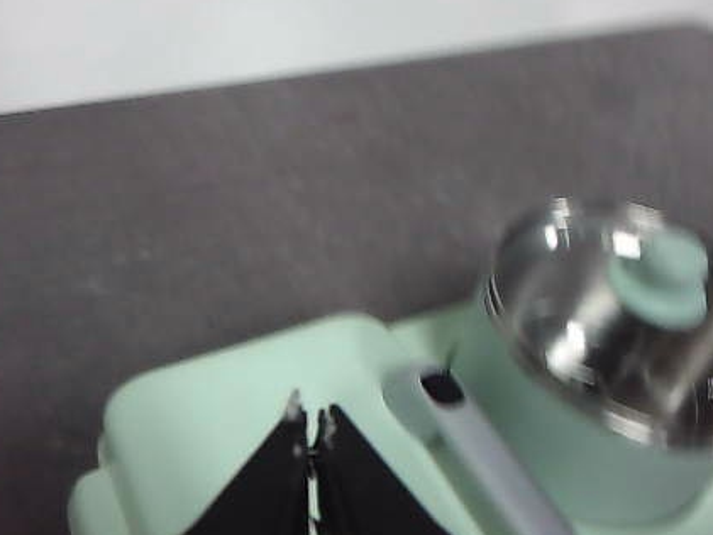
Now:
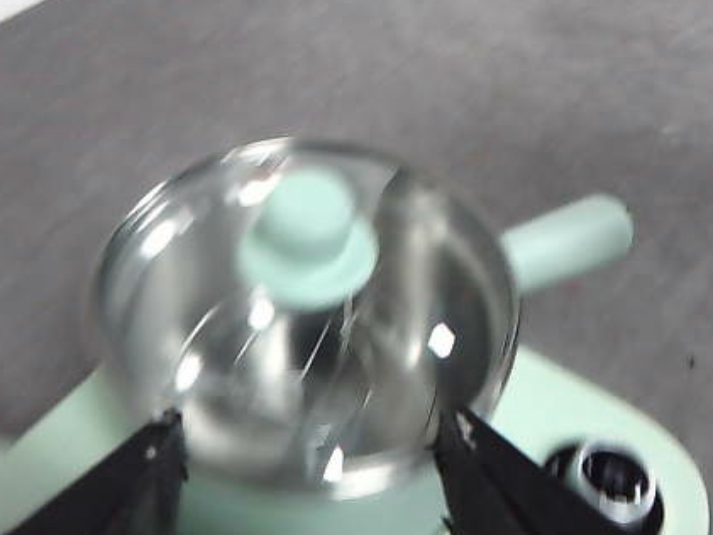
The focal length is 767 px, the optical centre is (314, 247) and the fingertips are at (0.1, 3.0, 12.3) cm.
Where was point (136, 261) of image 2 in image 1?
[532, 242]
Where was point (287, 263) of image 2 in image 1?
[645, 288]
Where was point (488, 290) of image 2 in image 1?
out of view
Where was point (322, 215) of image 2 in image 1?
[687, 266]
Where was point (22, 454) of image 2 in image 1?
[394, 337]
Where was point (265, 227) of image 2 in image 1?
[639, 259]
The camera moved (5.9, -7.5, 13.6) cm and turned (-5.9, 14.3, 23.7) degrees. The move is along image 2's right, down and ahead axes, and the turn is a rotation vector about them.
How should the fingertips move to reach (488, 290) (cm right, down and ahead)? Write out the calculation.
In image 1: out of view, so can't triangulate
Depth by eye ~ 31.5 cm
Right of the camera = (x - centre x) * depth / focal length = (488 - 314) * 31.5 / 767 = 7.1 cm
Down from the camera = (y - centre y) * depth / focal length = (290 - 247) * 31.5 / 767 = 1.8 cm
Offset = (right, down, depth) - fingertips = (7.1, 1.8, 31.5) - (0.1, 3.0, 12.3) = (7.0, -1.2, 19.2) cm
Between the fingers? no
